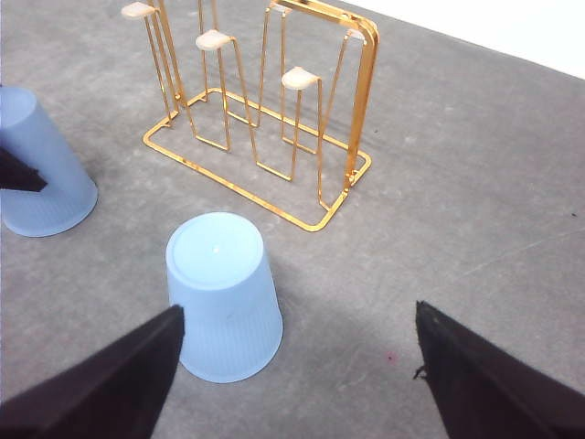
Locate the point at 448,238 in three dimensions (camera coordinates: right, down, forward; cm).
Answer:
(14.1, 1.9, 39.6)

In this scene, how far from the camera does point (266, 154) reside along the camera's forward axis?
1.505ft

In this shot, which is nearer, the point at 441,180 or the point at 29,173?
the point at 29,173

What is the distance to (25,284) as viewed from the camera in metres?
0.34

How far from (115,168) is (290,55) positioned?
11.92 inches

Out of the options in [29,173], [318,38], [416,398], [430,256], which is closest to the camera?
[416,398]

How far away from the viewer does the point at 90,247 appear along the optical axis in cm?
36.8

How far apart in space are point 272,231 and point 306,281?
0.201 ft

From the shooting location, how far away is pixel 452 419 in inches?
4.04

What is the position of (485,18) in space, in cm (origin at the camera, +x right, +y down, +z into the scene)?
(27.6, -29.7, 61.9)

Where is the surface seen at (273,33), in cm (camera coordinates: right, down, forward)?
(-4.0, -28.1, 63.1)

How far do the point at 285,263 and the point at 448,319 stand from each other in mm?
259

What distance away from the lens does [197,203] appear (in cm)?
40.7

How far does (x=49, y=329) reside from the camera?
1.042 feet

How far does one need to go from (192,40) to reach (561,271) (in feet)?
1.80

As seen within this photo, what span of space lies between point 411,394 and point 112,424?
26.2cm

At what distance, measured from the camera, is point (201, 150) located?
0.46 metres

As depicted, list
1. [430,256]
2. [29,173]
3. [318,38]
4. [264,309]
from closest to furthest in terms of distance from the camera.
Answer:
[264,309]
[29,173]
[430,256]
[318,38]

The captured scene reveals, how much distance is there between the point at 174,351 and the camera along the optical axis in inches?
4.50

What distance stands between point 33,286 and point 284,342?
0.21m

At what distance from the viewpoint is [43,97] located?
0.50 metres

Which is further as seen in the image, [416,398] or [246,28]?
[246,28]

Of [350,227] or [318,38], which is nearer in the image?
[350,227]
